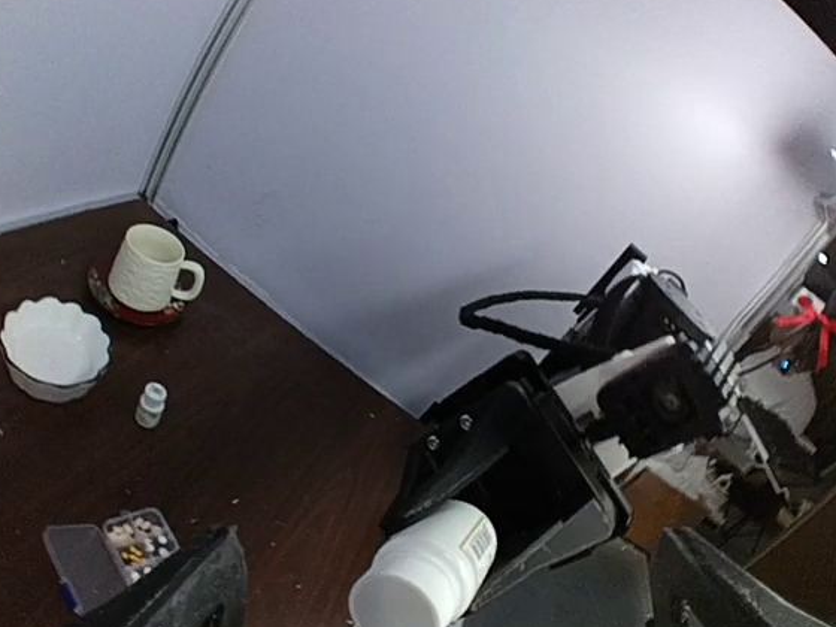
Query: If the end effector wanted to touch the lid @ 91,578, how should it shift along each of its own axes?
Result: 0.303 meters left; 0.254 meters down; 0.120 meters forward
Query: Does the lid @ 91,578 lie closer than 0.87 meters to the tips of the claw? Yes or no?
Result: yes
